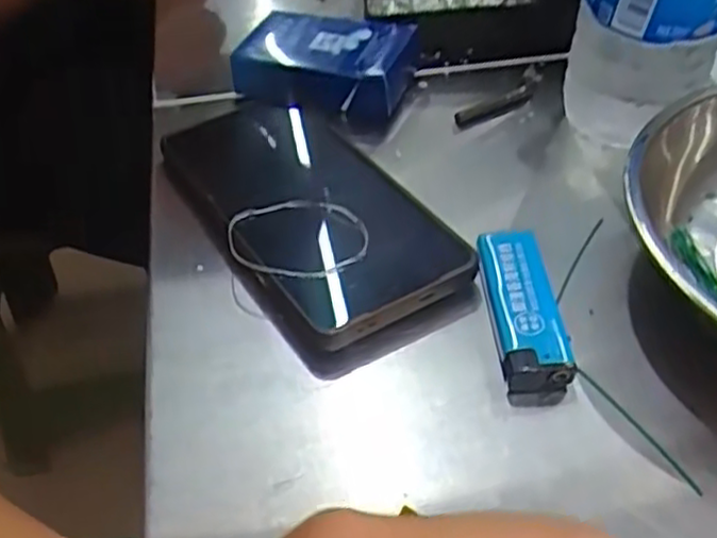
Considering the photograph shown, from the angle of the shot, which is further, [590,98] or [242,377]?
[590,98]

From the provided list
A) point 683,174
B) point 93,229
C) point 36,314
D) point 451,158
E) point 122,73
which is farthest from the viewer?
point 36,314

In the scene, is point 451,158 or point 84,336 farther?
point 84,336

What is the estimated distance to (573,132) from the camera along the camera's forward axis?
39.2 cm

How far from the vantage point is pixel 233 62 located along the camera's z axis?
41.7cm

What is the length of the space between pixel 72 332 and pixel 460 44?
1.173 metres

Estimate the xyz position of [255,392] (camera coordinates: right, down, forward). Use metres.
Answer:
(-0.038, 0.046, 0.274)

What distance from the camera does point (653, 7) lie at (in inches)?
12.68

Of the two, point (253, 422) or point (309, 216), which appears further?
point (309, 216)

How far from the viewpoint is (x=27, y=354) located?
142.8 centimetres

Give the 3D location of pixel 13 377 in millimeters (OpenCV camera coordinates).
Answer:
(-530, 167, 1116)

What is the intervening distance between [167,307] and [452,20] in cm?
22.7

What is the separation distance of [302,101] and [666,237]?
192 mm

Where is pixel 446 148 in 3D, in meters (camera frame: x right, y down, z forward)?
(0.044, -0.061, 0.395)

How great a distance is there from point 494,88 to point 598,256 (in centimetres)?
13.6

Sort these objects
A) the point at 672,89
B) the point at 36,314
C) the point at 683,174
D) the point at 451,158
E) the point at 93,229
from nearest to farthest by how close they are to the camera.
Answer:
1. the point at 683,174
2. the point at 672,89
3. the point at 451,158
4. the point at 93,229
5. the point at 36,314

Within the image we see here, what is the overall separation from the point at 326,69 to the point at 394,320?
16.3 centimetres

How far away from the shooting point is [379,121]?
0.392m

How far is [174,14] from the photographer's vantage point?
54.1 cm

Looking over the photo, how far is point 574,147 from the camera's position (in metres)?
0.393

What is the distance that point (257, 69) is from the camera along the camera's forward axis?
403mm

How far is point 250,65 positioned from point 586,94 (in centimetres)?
17.1

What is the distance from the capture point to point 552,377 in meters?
0.272
